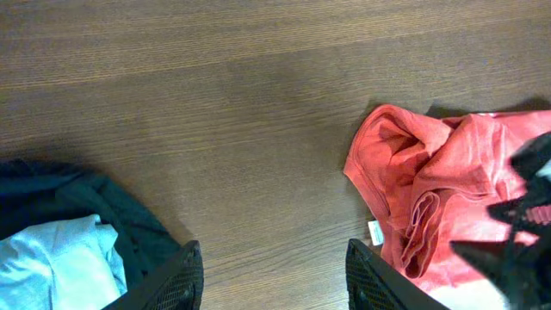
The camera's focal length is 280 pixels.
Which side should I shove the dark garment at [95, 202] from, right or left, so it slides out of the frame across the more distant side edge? left
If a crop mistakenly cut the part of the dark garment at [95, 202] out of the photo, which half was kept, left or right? right
